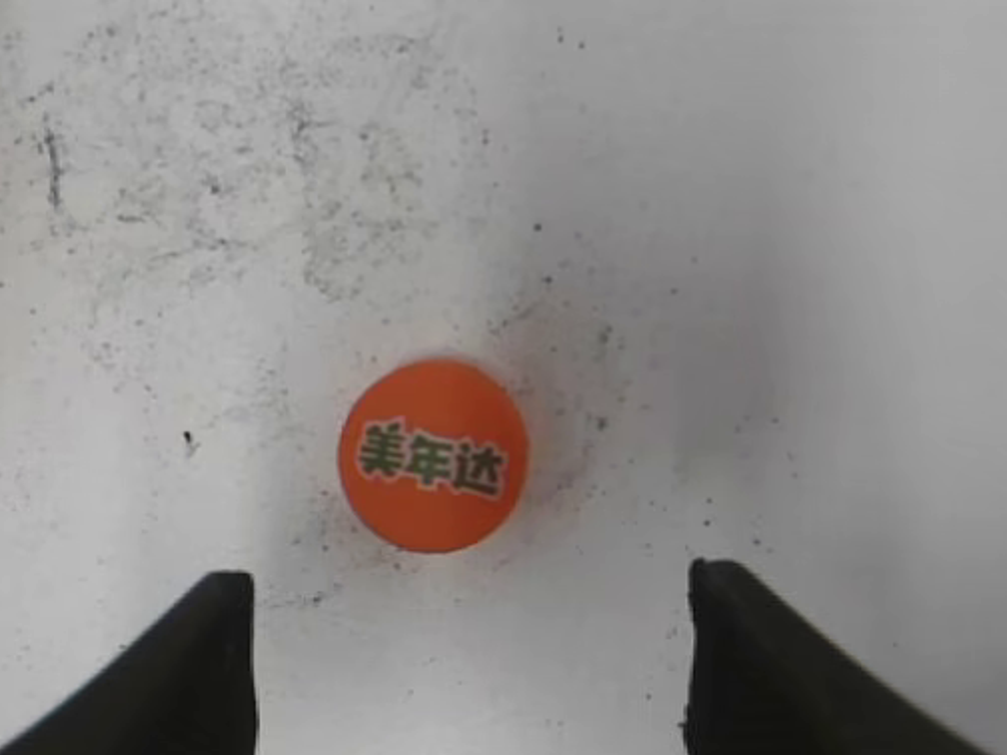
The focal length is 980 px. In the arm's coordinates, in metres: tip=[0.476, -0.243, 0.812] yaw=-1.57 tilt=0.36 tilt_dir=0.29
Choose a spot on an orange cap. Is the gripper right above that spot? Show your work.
Orange cap: at (432, 454)
Where the gripper would land: (493, 583)
Gap right in the image ≈ -0.008 m
Gap up in the image ≈ 0.022 m
Image right, in the arm's axes = (cos(yaw), sin(yaw)) = (cos(-1.57), sin(-1.57)) = (0.001, -1.000)
Image up, in the arm's axes = (-sin(yaw), cos(yaw)) = (1.000, 0.001)
Move = gap right × image right + gap up × image up = -0.008 × (0.001, -1.000) + 0.022 × (1.000, 0.001) = (0.022, 0.008) m
Target = tip + move = (0.476, -0.243) + (0.022, 0.008) = (0.498, -0.235) m
Length of the move = √(0.022² + 0.008²) = 0.023 m
Lined up (within 0.02 m)? 0.023 ≥ 0.02, so no
